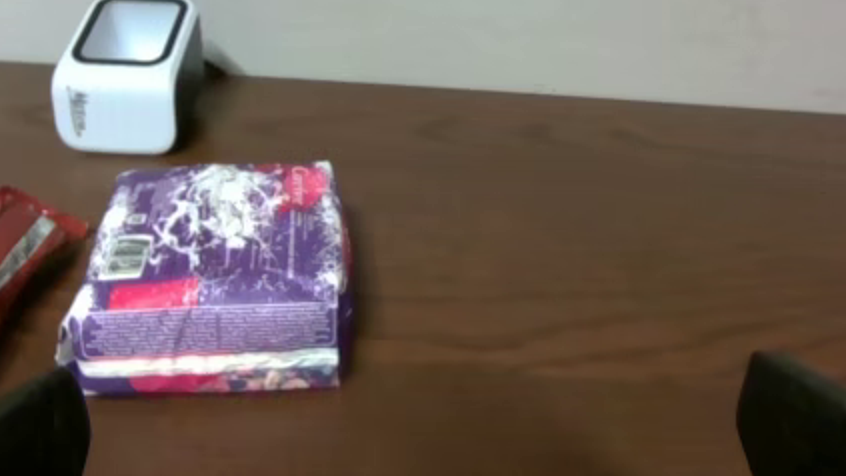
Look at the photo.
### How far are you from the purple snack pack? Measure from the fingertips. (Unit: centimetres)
19.3

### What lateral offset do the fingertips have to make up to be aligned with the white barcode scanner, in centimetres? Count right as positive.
-19.3

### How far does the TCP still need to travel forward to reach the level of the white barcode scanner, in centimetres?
37.3

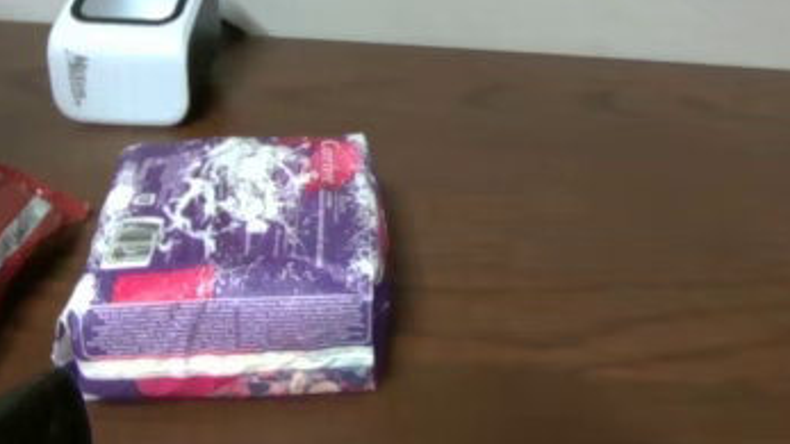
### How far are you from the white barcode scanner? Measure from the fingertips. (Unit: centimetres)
42.3

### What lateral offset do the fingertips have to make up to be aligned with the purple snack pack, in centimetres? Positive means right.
-7.9

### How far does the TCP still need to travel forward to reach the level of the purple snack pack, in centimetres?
15.3

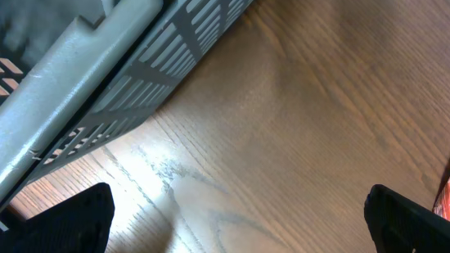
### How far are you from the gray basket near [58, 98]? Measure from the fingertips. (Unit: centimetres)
7.7

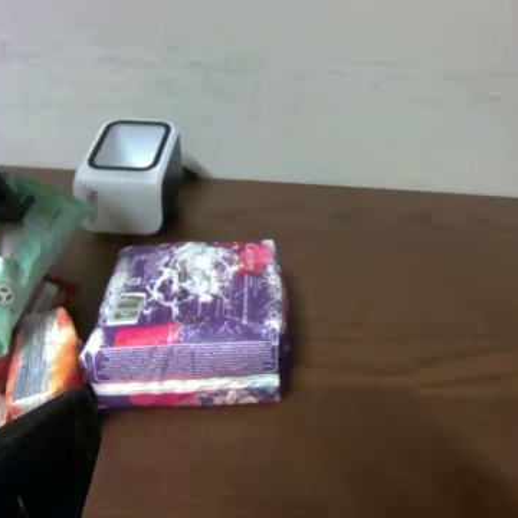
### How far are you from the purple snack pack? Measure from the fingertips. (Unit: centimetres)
19.2

